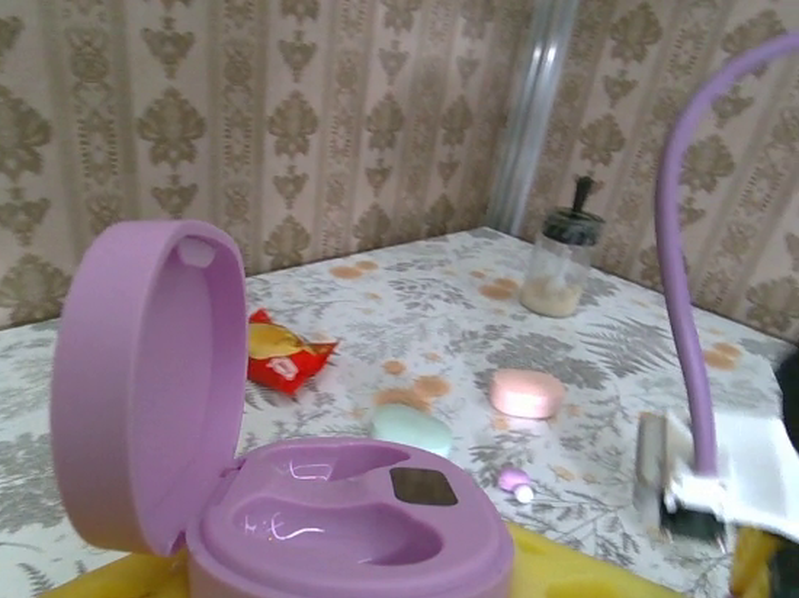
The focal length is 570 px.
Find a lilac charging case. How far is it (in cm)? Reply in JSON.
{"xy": [278, 526], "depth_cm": 7.2}
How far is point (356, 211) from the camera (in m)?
0.733
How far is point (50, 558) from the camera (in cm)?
29.9
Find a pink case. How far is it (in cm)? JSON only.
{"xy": [520, 392], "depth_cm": 44.7}
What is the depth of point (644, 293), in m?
0.730
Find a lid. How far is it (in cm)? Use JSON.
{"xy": [130, 286], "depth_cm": 5.3}
